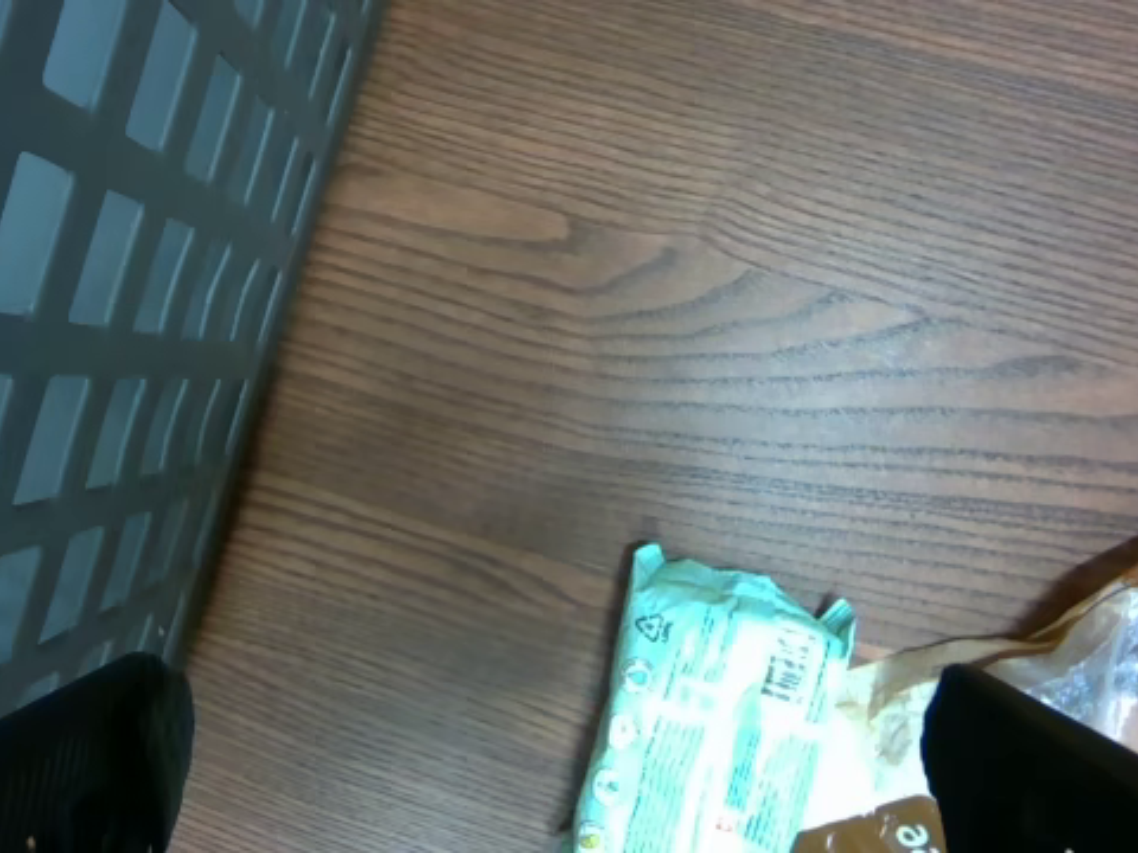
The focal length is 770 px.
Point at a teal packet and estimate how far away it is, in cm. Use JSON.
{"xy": [729, 666], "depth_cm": 25.7}
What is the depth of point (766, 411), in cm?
27.8
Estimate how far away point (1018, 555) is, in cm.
27.2
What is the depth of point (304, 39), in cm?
22.8
